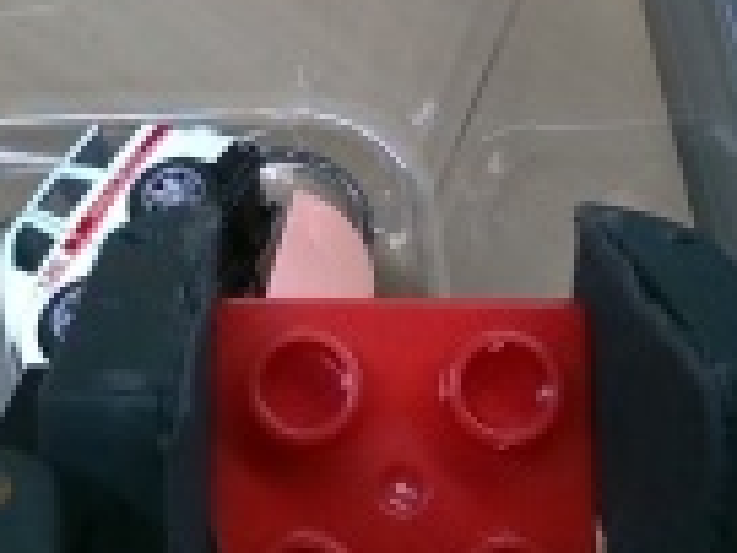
Prompt: Say whether point (365, 13) sits closer to the lens than point (625, 376) does.
Response: no

Prompt: What's the camera depth reading for point (159, 143)? No need to be exact.
Response: 9 in

Prompt: How far into the scene is point (490, 132), counting from the camera? No need to be exact.
Response: 9 in

Prompt: Going by depth from the camera, is point (311, 474) the nearer one relative to point (468, 159)?
Response: yes

Prompt: What's the camera's distance to point (582, 18)? No need to be exact.
Response: 7 in

